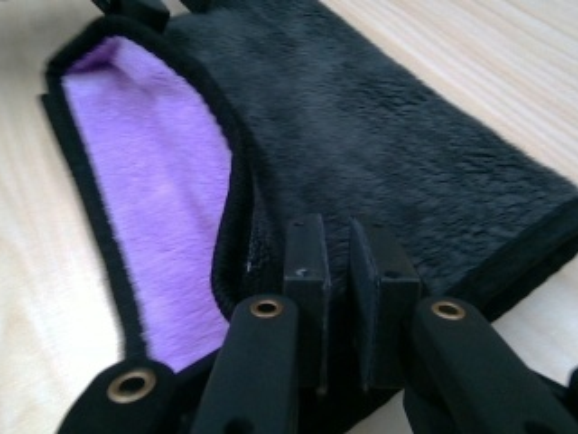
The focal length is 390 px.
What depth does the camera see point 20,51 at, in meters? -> 0.261
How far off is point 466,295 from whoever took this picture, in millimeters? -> 89
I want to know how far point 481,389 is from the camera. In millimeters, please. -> 49
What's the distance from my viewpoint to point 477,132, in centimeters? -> 13.5
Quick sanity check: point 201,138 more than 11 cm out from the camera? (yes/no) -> Yes.
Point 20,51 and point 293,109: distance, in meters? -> 0.212
